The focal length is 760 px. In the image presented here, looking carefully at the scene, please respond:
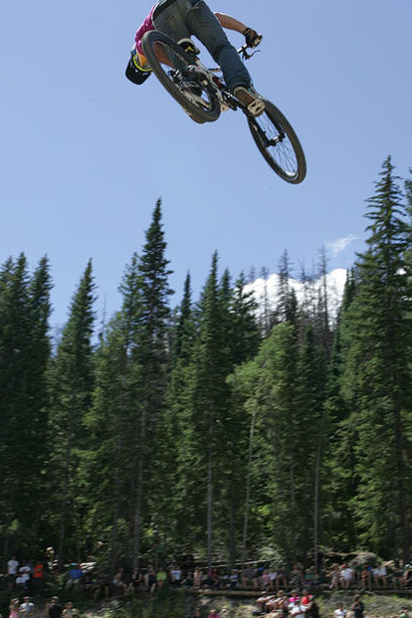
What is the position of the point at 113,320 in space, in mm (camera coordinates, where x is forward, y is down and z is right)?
(38210, 596, -4601)

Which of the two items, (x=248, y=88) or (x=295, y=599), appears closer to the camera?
(x=248, y=88)

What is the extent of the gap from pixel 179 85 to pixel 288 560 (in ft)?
92.7

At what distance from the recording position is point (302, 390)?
37003mm

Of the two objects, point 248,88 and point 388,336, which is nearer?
point 248,88

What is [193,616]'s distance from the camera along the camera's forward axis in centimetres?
2432

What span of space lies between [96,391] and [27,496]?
5.84 meters

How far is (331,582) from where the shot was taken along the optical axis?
2453cm

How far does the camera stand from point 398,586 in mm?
23823

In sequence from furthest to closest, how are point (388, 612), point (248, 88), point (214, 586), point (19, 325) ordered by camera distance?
point (19, 325) → point (214, 586) → point (388, 612) → point (248, 88)

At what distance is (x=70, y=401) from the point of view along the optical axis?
41296 mm

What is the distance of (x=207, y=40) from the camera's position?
8659mm

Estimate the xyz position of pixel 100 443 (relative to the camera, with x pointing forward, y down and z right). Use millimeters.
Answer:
(36461, 6399, -5046)

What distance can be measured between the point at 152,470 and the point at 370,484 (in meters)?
10.00

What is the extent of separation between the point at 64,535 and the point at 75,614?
1317 centimetres

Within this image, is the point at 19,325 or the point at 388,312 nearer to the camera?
the point at 388,312

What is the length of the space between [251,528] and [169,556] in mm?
4223

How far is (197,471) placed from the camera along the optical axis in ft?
113

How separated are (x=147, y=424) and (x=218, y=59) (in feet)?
89.8

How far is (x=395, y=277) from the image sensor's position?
31478 millimetres

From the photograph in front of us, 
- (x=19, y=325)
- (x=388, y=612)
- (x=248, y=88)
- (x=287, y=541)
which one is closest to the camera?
(x=248, y=88)

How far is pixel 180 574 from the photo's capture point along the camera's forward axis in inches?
1120

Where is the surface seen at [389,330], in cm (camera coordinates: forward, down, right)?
(3030, 87, 733)
